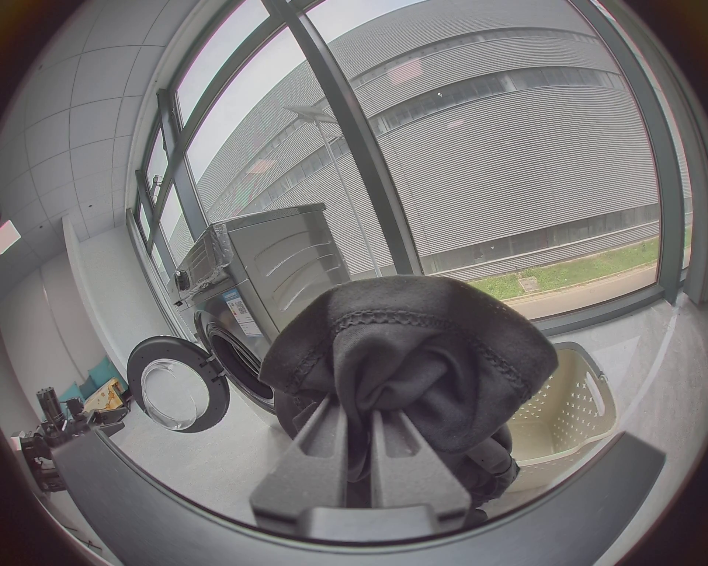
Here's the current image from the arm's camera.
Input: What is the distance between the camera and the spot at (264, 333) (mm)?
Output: about 348 mm
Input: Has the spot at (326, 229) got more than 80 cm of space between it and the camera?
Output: no
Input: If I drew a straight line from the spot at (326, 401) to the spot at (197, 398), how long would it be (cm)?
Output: about 84.1 cm
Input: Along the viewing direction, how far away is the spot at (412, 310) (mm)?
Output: about 64 mm
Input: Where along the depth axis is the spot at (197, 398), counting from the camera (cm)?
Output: about 52.9 cm
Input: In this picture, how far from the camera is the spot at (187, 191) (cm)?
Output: about 121.2 cm
